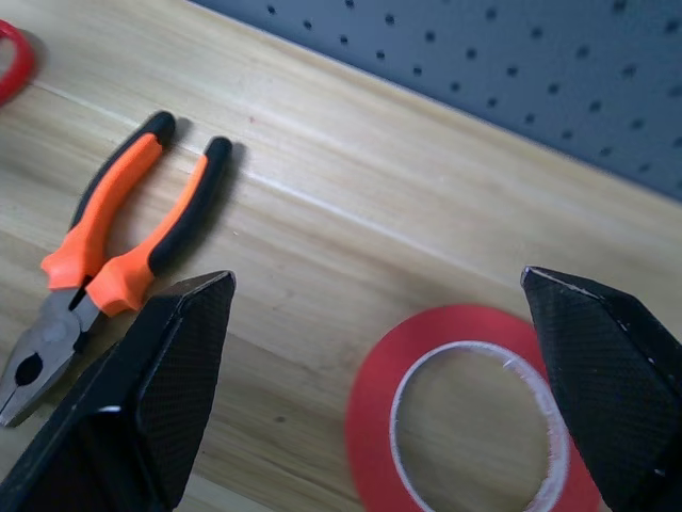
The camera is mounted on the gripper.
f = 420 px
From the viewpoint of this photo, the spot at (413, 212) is 234 millimetres away.
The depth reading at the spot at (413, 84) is 277 millimetres.
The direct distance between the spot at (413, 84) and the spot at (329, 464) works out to 231 millimetres.
